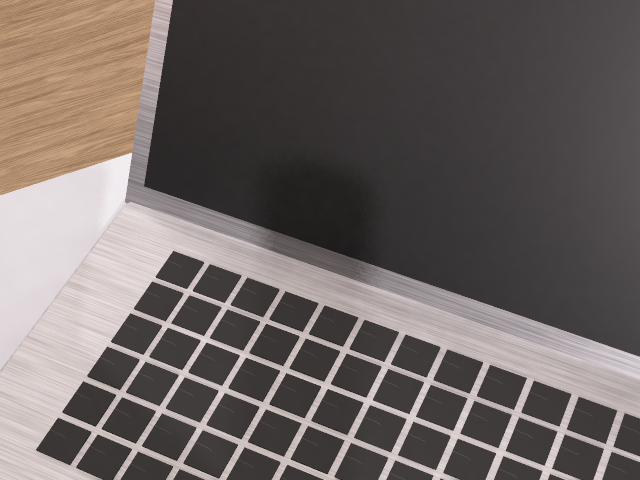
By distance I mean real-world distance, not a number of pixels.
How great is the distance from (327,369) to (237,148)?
109 millimetres

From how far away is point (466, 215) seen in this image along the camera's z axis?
47.4cm

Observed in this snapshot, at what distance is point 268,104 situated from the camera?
1.625 feet

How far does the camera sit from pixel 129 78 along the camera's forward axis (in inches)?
63.78

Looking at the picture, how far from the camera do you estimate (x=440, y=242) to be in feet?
1.581

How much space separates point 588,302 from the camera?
1.524 feet

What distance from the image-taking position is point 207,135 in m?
0.511

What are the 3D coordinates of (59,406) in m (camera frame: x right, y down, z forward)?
(-0.107, 0.069, 0.466)

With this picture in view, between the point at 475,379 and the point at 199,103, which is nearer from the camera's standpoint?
the point at 475,379

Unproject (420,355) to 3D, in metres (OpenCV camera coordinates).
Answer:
(0.042, 0.049, 0.475)

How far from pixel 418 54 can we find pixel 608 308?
130 millimetres

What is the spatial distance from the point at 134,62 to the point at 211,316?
1207 mm

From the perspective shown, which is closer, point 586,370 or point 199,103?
point 586,370

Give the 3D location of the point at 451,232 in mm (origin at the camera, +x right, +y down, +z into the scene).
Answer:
(56, -3, 479)

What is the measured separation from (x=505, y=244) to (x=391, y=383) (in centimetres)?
7.5

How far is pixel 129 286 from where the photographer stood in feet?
1.654

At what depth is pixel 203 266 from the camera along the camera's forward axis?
510mm

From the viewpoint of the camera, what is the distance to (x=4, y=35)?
1688 millimetres

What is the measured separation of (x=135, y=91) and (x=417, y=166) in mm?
1179

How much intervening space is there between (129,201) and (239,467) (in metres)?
0.153
